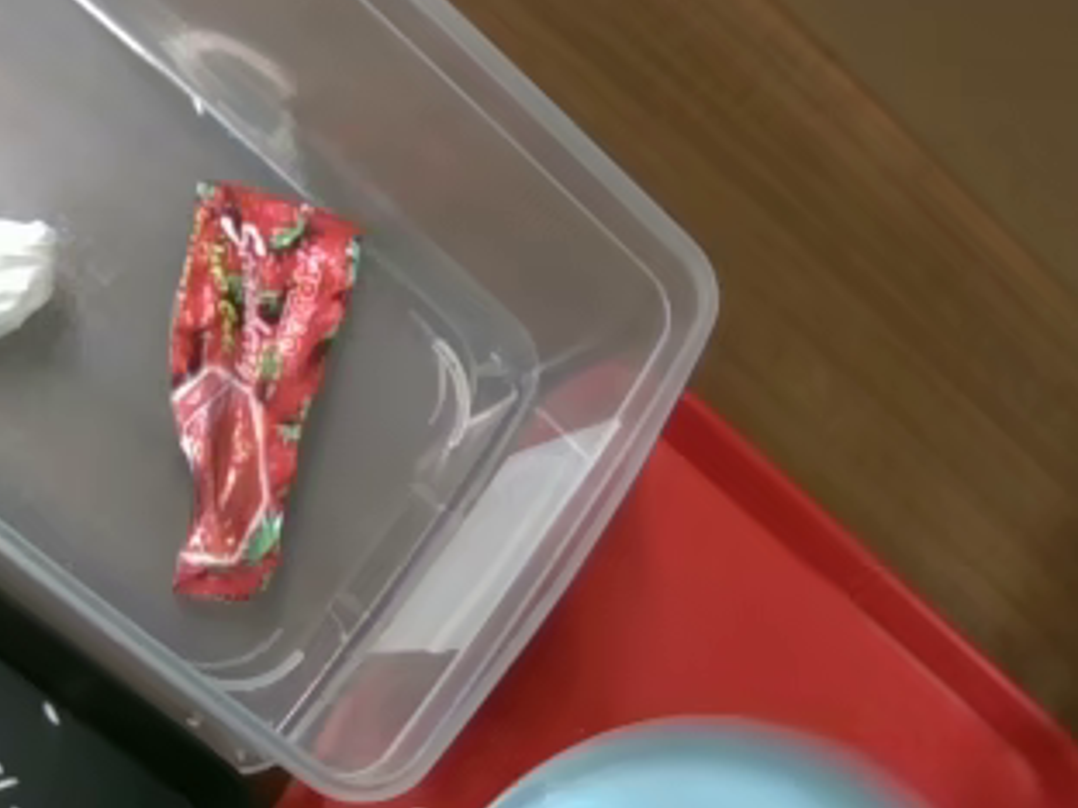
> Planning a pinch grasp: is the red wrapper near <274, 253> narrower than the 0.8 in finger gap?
No
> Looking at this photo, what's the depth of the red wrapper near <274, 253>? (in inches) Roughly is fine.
Approx. 14 in
